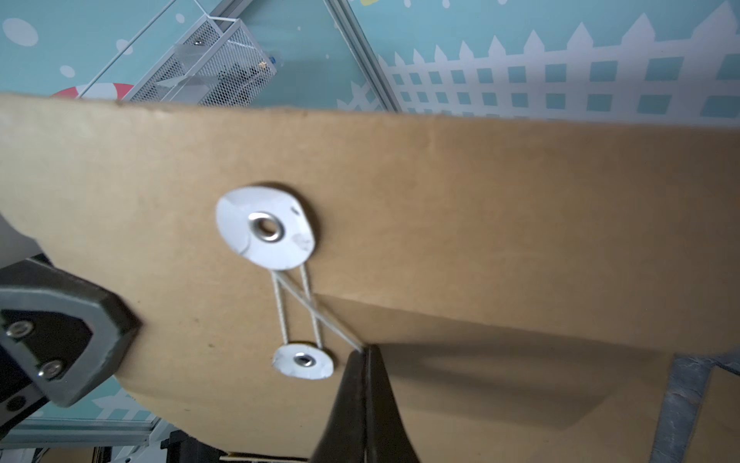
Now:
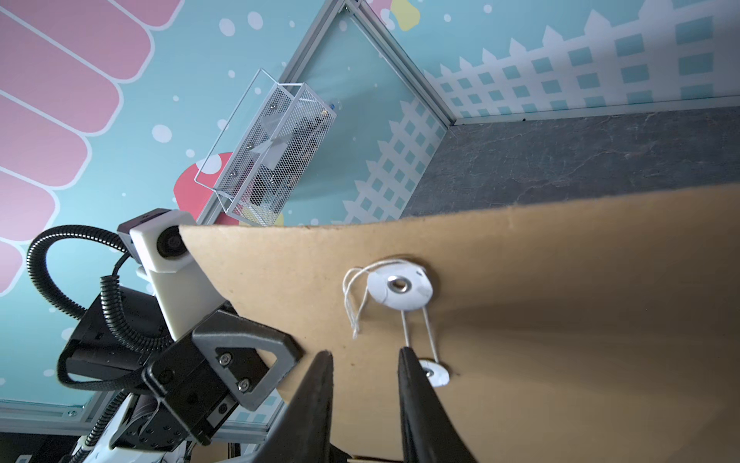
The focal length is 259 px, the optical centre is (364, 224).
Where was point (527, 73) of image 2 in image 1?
[471, 81]
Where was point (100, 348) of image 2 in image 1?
moved
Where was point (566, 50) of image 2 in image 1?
[507, 65]
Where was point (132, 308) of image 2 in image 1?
moved
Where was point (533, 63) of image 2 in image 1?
[478, 72]
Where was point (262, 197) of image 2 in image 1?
hidden
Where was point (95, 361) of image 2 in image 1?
moved
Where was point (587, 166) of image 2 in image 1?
hidden
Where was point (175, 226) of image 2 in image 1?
moved
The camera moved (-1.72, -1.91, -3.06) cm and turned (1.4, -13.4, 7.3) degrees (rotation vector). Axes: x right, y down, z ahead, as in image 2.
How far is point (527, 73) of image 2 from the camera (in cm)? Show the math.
In image 1: (471, 81)
Lens distortion: small, but non-square pixels can throw off triangulation
Estimated depth ≈ 50.7 cm
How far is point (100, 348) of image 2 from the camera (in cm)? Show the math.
In image 1: it moved, so can't triangulate
Estimated depth ≈ 19.8 cm
